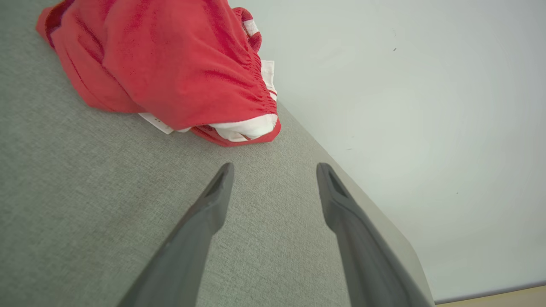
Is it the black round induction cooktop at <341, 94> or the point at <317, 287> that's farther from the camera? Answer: Black round induction cooktop not found
Find the garment. Give the pixel, then the depth in cm. Answer: <171, 68>, 12.7 centimeters
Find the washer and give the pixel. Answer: No washer visible
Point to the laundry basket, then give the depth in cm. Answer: Not in frame
